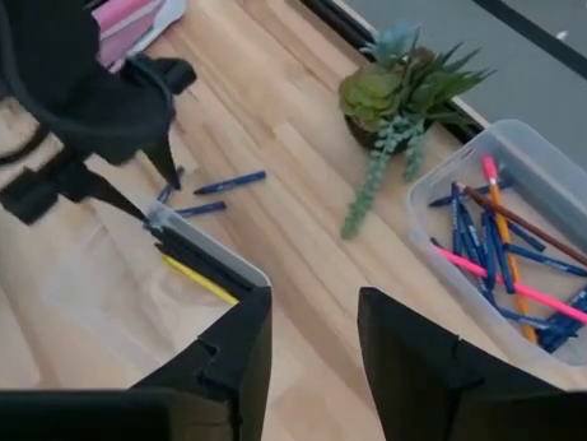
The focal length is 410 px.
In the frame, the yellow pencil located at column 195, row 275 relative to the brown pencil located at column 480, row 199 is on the left.
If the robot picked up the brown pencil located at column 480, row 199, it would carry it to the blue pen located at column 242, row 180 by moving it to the left in the frame.
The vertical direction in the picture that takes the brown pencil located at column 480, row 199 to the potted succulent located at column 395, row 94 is up.
